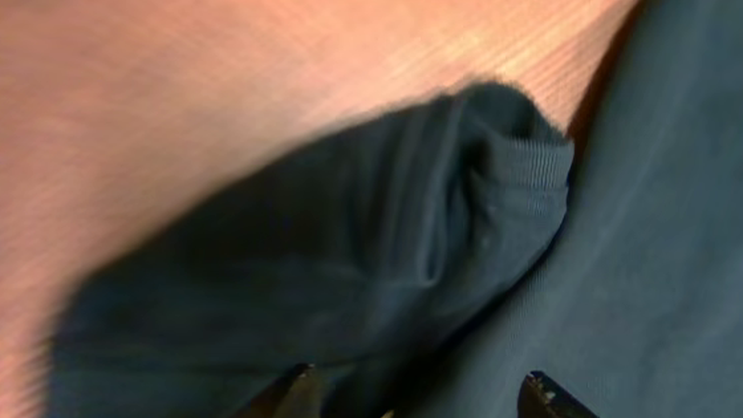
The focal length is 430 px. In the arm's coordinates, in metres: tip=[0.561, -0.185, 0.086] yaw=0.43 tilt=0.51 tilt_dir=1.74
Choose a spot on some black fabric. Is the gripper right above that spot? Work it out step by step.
Black fabric: pixel (328, 268)
Spot straight below the gripper: (390, 323)
Offset right in the image ≈ -0.026 m
Offset up in the image ≈ 0.022 m
Image right, in the arm's axes = (cos(yaw), sin(yaw)) = (cos(0.43), sin(0.43)) = (0.909, 0.417)
Image up, in the arm's axes = (-sin(yaw), cos(yaw)) = (-0.417, 0.909)
Move = offset right · image right + offset up · image up = -0.026 · (0.909, 0.417) + 0.022 · (-0.417, 0.909) = (-0.033, 0.009) m
Target = tip + move = (0.561, -0.185) + (-0.033, 0.009) = (0.528, -0.176) m
Length of the move = √((-0.033)² + 0.009²) = 0.034 m
Lined up (within 0.02 m)? 0.034 ≥ 0.02, so no
